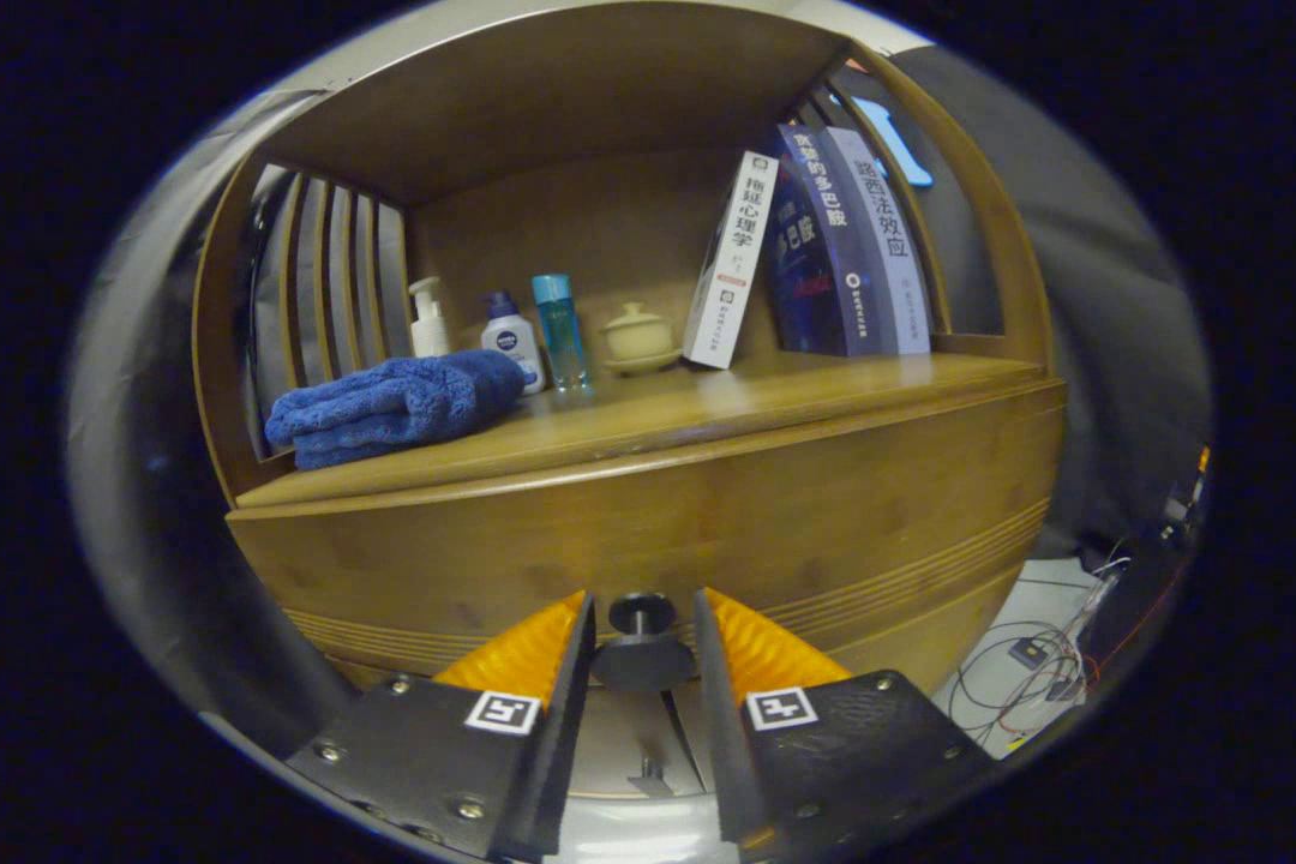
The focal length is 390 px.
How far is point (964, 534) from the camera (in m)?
0.148
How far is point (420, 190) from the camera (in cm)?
34.8
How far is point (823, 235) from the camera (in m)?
0.249
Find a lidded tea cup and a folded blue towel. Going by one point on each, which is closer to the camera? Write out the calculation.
Lidded tea cup: pixel (640, 336), depth ≈ 36.3 cm
Folded blue towel: pixel (394, 405), depth ≈ 19.1 cm
Comparison: 19.1 < 36.3
Closer to the camera: folded blue towel
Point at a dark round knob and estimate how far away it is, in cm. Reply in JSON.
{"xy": [641, 615], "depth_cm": 14.0}
